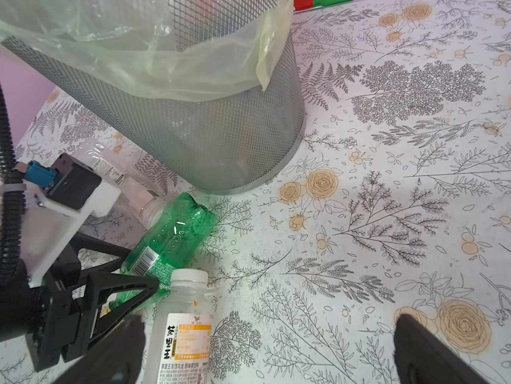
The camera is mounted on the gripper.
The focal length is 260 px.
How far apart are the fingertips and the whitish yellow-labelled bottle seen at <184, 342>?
The gap is 18.1 centimeters.
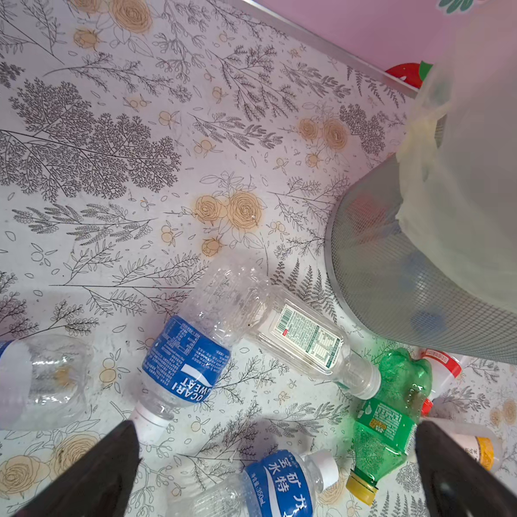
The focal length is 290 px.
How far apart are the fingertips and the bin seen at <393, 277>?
The gap is 21.4 centimeters.
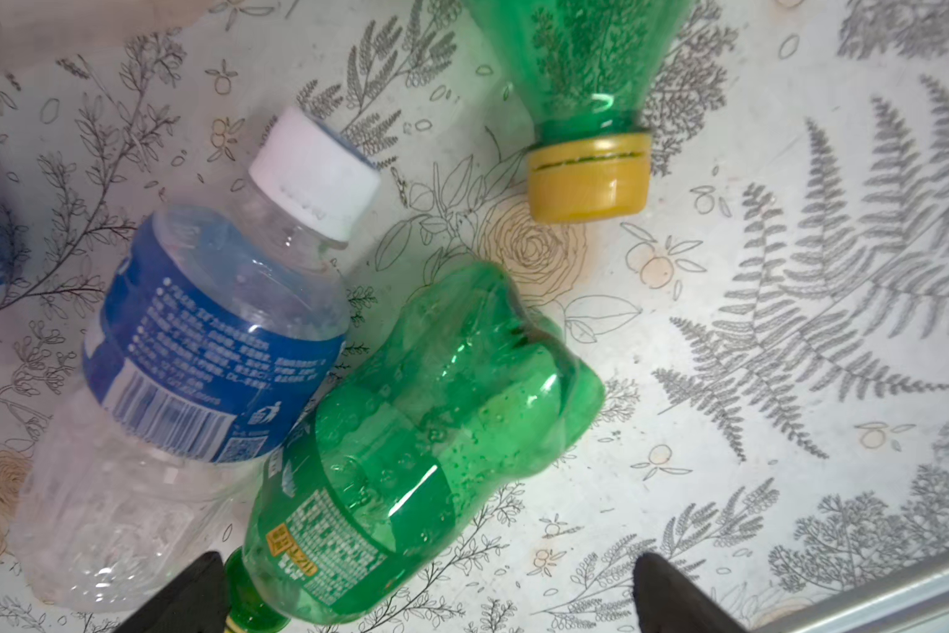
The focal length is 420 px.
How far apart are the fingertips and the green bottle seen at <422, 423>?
The gap is 3.3 centimeters.
